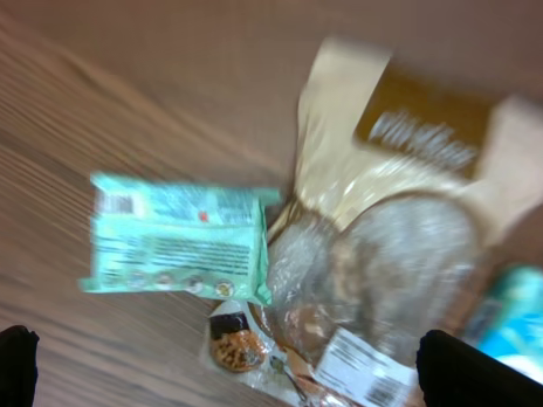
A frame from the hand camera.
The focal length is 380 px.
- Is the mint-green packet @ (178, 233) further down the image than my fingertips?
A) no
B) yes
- A
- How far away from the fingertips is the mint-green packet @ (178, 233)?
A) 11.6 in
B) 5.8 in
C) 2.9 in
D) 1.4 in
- B
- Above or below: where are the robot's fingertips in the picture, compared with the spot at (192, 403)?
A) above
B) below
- A
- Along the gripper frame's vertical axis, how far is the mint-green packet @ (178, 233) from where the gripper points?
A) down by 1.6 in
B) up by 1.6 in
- A
